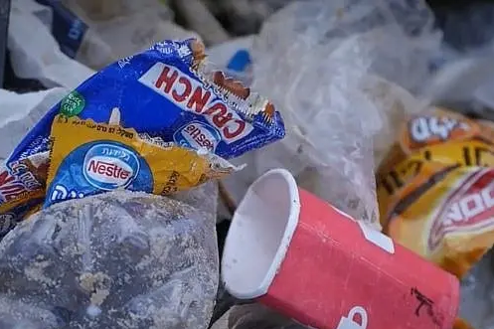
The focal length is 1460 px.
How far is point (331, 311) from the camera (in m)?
0.55
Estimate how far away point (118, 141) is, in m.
0.54
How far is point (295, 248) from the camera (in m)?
0.54
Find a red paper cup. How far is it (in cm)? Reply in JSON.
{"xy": [337, 276], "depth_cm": 54.8}
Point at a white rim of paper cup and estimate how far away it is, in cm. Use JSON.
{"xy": [260, 235], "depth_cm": 58.0}
